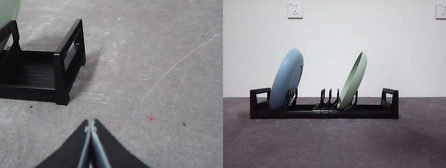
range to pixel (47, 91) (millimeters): 334
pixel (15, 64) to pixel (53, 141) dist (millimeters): 189
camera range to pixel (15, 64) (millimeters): 413
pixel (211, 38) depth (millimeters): 482
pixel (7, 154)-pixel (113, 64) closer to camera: pixel (7, 154)
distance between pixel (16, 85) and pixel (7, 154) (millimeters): 126
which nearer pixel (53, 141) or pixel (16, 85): pixel (53, 141)
